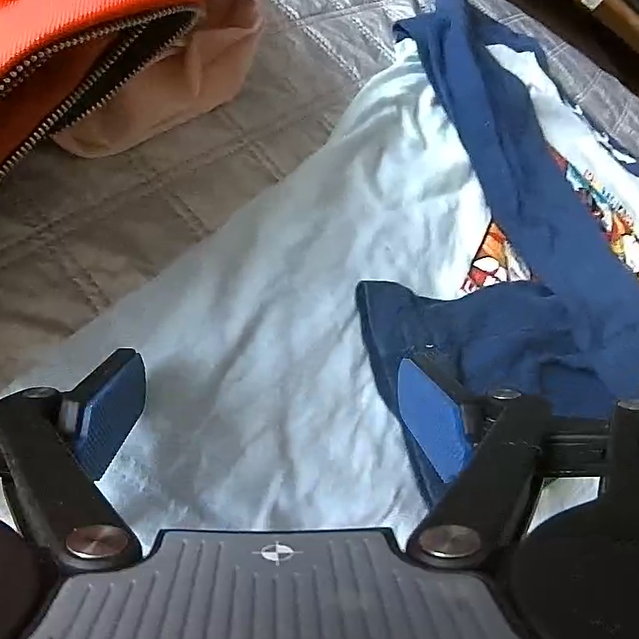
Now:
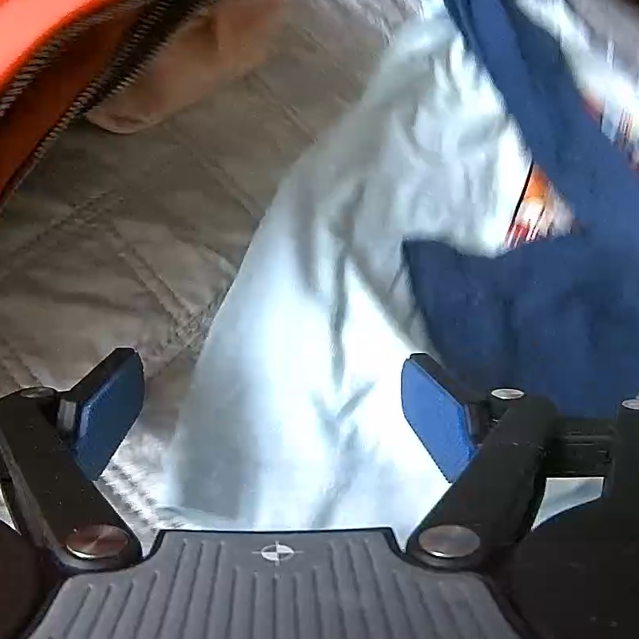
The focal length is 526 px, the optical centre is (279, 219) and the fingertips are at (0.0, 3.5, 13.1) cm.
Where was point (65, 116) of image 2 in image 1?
[34, 135]
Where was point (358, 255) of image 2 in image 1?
[312, 295]
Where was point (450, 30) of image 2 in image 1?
[420, 78]
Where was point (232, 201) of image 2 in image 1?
[191, 235]
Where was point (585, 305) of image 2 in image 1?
[537, 357]
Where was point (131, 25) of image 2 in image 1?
[106, 49]
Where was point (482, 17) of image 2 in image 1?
[453, 66]
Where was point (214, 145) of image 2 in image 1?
[176, 178]
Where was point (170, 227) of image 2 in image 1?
[126, 256]
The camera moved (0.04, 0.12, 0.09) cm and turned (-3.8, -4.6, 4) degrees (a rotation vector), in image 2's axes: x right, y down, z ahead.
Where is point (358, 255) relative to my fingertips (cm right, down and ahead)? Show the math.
Same point in image 1: (312, 295)
Lens distortion: small
With the camera's turn undone = (312, 295) rotated by (3.8, 4.6, -4) degrees = (358, 256)
Parallax in y = 256 - 255 = 1 px, too small to triangulate
Estimated depth ≈ 19.1 cm
Right of the camera = (x - centre x) * depth / focal length = (358 - 279) * 19.1 / 526 = 2.9 cm
Down from the camera = (y - centre y) * depth / focal length = (255 - 219) * 19.1 / 526 = 1.3 cm
Offset = (right, down, depth) - fingertips = (2.9, 1.3, 19.1) - (0.0, 3.5, 13.1) = (2.9, -2.2, 6.0) cm
Between the fingers? no
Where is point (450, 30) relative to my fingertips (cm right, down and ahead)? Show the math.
Same point in image 1: (420, 78)
Lens distortion: too large to triangulate
Estimated depth ≈ 29.1 cm
Right of the camera ≈ 10.3 cm
Down from the camera ≈ -11.4 cm
Offset = (right, down, depth) - fingertips = (10.3, -11.4, 29.1) - (0.0, 3.5, 13.1) = (10.3, -14.9, 16.0) cm
Between the fingers? no
